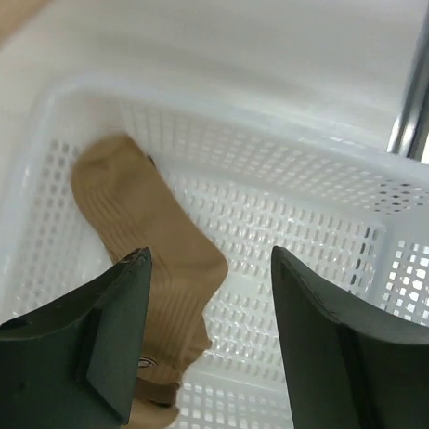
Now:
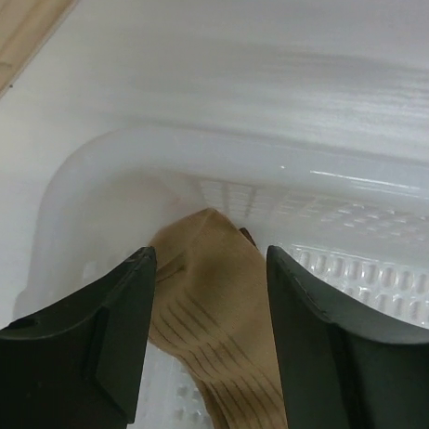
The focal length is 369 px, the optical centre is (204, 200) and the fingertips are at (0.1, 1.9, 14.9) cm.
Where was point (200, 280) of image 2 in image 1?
[118, 184]
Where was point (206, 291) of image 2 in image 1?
[122, 191]
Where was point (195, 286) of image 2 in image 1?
[115, 187]
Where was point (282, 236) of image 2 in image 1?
[174, 165]
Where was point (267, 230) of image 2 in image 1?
[166, 160]
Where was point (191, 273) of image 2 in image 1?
[114, 178]
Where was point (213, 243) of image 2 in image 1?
[129, 159]
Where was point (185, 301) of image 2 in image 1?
[108, 194]
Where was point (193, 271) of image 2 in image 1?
[115, 177]
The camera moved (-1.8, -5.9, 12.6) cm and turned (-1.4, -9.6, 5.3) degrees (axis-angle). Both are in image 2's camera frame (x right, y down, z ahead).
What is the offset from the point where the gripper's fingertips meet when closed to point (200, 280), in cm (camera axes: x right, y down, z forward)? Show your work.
In image 1: (118, 184)
Lens distortion: small
Without the rotation = (118, 184) rotated by (1.4, 9.6, -5.3) degrees = (180, 180)
Parallax in y = 180 - 280 = -100 px
Pixels from centre = 180 - 200 = -20 px
Depth = (focal length × move down - pixels from centre × move ahead) / parallax = (369 × (-5.9) - (-20) × 12.6) / (-100) = (-2177.1 - (-252)) / (-100) = -1925.1 / (-100) = 19.3 cm
Right of the camera = (x - centre x) × depth / focal length = (200 - 204) × 19.3 / 369 = -0.2 cm
Down from the camera = (y - centre y) × depth / focal length = (280 - 200) × 19.3 / 369 = 4.2 cm
Offset = (right, down, depth) - fingertips = (-0.2, 4.2, 19.3) - (0.1, 1.9, 14.9) = (-0.3, 2.3, 4.4) cm
Is that point where the fingertips would close? no
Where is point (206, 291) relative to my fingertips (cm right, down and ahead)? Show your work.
In image 1: (122, 191)
Lens distortion: small
Without the rotation = (122, 191) rotated by (1.4, 9.6, -5.3) degrees = (184, 187)
Parallax in y = 187 - 291 = -104 px
Pixels from centre = 187 - 200 = -13 px
Depth = (focal length × move down - pixels from centre × move ahead) / parallax = (369 × (-5.9) - (-13) × 12.6) / (-104) = (-2177.1 - (-163.8)) / (-104) = -2013.3 / (-104) = 19.4 cm
Right of the camera = (x - centre x) × depth / focal length = (206 - 204) × 19.4 / 369 = 0.1 cm
Down from the camera = (y - centre y) × depth / focal length = (291 - 200) × 19.4 / 369 = 4.8 cm
Offset = (right, down, depth) - fingertips = (0.1, 4.8, 19.4) - (0.1, 1.9, 14.9) = (0.0, 2.9, 4.5) cm
Is that point where the fingertips would close? no
